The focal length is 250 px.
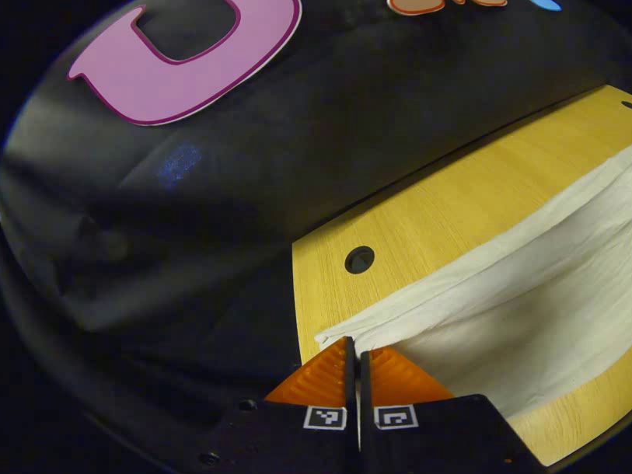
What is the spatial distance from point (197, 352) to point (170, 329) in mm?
91

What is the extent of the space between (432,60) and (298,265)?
1.647 feet

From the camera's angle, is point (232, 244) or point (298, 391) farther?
point (232, 244)

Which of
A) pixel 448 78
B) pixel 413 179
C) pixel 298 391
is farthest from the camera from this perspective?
pixel 413 179

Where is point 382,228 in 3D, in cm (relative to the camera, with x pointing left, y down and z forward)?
(-12.1, -1.7, 44.1)

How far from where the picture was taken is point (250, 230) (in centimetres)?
48.5

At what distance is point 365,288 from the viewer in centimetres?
37.8

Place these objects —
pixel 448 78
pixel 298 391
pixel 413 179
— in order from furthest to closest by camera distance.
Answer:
pixel 413 179 → pixel 448 78 → pixel 298 391

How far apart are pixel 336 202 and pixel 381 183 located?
95mm

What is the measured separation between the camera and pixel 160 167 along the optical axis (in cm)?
33.3

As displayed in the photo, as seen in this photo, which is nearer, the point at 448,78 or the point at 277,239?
the point at 448,78

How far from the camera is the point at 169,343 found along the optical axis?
0.450 metres

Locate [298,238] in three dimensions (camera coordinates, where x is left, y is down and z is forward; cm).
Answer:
(3.8, 0.3, 54.6)

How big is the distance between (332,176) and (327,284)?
216 millimetres

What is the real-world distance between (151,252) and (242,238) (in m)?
0.200

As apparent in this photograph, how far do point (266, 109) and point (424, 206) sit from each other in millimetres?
326

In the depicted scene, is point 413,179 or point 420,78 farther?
point 413,179

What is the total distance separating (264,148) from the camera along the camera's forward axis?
35.7cm

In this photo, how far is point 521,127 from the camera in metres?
0.379

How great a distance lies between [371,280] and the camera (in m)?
0.383

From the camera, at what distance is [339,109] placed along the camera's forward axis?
0.326 meters

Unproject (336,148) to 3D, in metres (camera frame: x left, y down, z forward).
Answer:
(-0.029, -0.162, 0.379)

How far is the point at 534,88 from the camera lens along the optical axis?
0.921 ft
